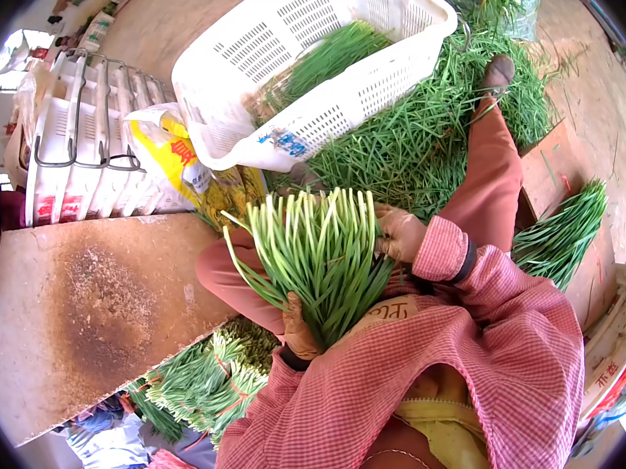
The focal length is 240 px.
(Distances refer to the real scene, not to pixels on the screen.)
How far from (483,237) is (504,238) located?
48 mm

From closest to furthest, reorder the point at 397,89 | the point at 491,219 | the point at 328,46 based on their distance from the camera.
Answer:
1. the point at 491,219
2. the point at 397,89
3. the point at 328,46

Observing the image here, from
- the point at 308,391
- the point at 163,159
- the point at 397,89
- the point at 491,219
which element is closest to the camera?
the point at 308,391

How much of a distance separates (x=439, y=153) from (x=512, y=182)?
0.966 feet

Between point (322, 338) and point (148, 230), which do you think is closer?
point (322, 338)

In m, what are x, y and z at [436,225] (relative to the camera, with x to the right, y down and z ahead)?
(0.159, -0.012, 0.280)

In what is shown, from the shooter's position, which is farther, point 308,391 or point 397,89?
point 397,89

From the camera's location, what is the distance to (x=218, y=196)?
71.0cm

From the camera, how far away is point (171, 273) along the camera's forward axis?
1.773 ft

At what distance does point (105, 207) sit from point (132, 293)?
243mm

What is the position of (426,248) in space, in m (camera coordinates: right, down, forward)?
(0.139, 0.017, 0.270)

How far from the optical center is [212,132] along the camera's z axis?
1.822ft

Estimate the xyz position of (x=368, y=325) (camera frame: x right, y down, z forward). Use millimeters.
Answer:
(61, 99, 244)

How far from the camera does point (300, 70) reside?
2.333 feet

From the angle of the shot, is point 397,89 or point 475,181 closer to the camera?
point 475,181

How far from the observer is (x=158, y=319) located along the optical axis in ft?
1.396

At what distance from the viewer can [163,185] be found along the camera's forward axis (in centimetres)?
49.2

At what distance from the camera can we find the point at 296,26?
0.591m

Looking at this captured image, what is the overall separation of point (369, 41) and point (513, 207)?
0.699m

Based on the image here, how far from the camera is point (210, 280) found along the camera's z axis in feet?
1.388

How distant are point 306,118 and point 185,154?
30.4cm

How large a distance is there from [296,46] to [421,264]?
85.8cm

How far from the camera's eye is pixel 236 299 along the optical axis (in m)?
0.428
